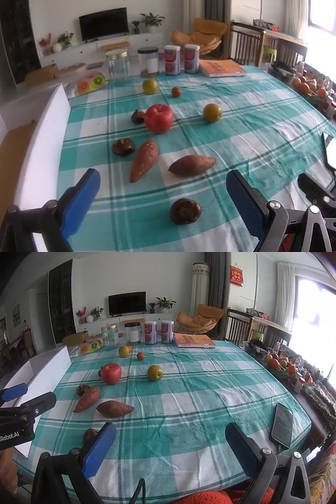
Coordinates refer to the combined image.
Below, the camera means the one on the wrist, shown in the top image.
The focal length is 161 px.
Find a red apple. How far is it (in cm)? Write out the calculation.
Pixel: (159, 118)
Edge pixels: (143, 118), (174, 118)
Size in pixels = 174 - 143 = 31 px
Real size ~ 6.8 cm
Distance from the camera = focal length * real size / size in pixels = 161 * 6.8 / 31 = 35.3 cm
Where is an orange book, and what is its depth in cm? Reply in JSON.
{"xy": [220, 68], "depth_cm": 65.2}
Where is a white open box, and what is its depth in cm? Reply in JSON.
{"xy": [42, 135], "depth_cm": 25.3}
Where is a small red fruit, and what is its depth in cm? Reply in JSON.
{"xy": [176, 91], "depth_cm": 49.6}
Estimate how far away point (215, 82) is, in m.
0.591
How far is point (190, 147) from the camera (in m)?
0.341
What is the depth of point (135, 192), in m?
0.264
